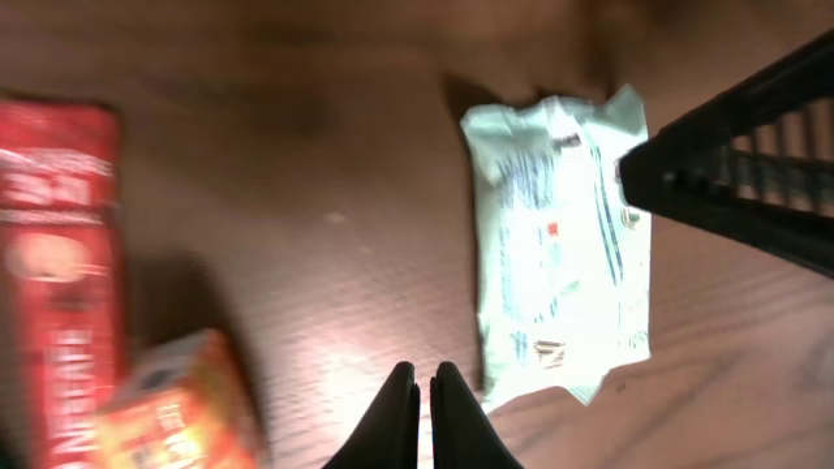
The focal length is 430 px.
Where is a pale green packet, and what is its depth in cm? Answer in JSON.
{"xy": [563, 235], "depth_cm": 16.7}
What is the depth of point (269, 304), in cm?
17.0
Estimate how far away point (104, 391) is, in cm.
15.2
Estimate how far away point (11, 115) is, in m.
0.135
